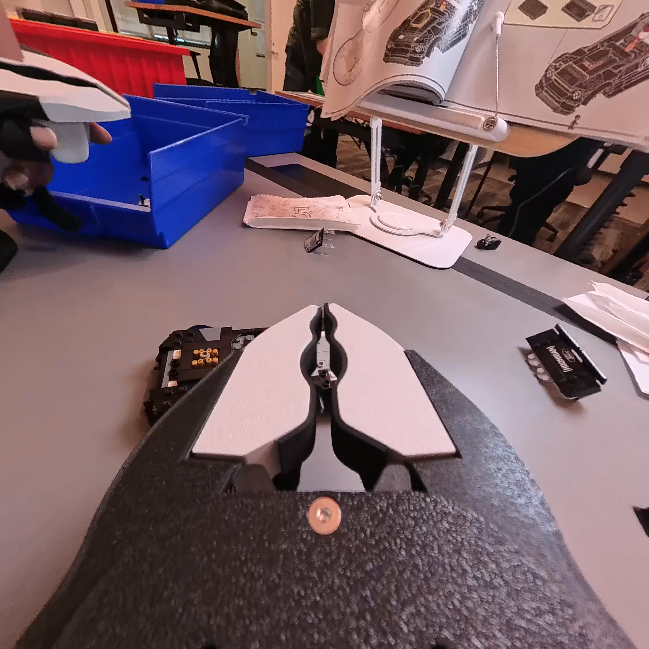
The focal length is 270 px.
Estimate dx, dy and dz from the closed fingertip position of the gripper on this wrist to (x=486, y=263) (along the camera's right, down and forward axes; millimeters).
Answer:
(238, -81, 254)

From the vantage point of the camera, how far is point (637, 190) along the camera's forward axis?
11.970 ft

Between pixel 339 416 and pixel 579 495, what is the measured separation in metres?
0.210

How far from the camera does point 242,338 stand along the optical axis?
20.4 cm

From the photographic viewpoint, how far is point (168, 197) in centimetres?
29.6

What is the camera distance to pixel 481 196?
3.138 meters

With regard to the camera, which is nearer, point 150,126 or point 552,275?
point 552,275

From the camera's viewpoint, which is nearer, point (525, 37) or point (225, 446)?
point (225, 446)

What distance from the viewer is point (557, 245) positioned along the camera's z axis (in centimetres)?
231.1

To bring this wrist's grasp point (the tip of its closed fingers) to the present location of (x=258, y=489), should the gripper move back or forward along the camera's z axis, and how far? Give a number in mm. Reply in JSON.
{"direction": "back", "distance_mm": 88}

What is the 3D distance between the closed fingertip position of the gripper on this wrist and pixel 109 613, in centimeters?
12.0

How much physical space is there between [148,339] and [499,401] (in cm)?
29.3

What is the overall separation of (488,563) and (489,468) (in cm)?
2.1

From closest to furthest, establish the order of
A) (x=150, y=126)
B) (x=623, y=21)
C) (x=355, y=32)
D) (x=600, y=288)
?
(x=623, y=21)
(x=355, y=32)
(x=600, y=288)
(x=150, y=126)

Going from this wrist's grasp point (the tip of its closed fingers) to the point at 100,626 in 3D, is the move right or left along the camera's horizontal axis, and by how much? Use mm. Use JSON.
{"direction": "left", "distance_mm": 31}

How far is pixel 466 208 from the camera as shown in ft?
8.804

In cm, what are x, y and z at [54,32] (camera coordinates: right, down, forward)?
(-50.2, -54.4, 50.7)

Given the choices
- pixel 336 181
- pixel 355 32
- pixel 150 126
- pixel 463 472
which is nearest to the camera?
pixel 463 472

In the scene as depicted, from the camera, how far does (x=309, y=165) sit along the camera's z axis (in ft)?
2.144

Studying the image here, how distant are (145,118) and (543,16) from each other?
55.1 cm

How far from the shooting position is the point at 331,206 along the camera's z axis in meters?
0.454

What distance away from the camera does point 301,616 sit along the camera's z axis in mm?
39

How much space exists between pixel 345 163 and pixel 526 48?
3.666 meters

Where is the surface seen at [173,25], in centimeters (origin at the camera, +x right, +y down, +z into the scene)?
(-134.0, -265.7, 241.7)

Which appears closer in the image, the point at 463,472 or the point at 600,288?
the point at 463,472

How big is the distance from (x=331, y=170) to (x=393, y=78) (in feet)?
1.334

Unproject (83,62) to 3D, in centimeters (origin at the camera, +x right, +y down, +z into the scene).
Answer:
(-49.4, -53.7, 55.8)
